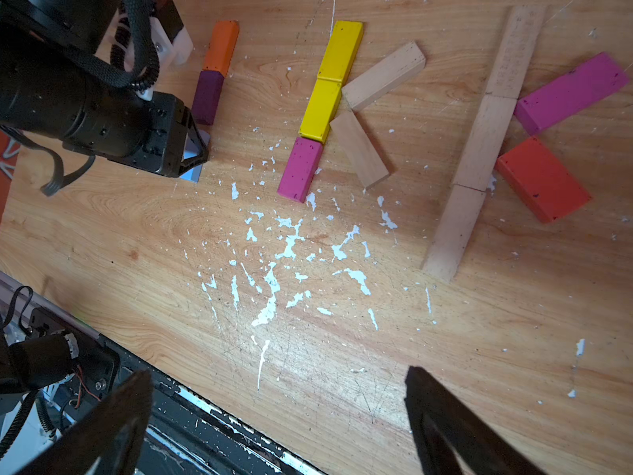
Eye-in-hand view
### With pixel x growing to the right, is the x of the yellow block at (347, 32) minus the x of the red block at (537, 175) negative or positive?
negative

### With fake shallow focus locked on the nearest part of the scene, which of the orange block at (225, 32) or the red block at (537, 175) would look crisper?
the red block

### If a detector's box slid from the red block at (537, 175) onto the yellow block at (347, 32) by mistake, did it slide right or left?
left

### Which way, left or right, should the magenta block at (531, 111) be pushed, as seen from the camera, to bring it to the middle of the picture?
left

### If the magenta block at (531, 111) were dragged vertically to the bottom of the photo, would the bottom-left quarter contain it?
no

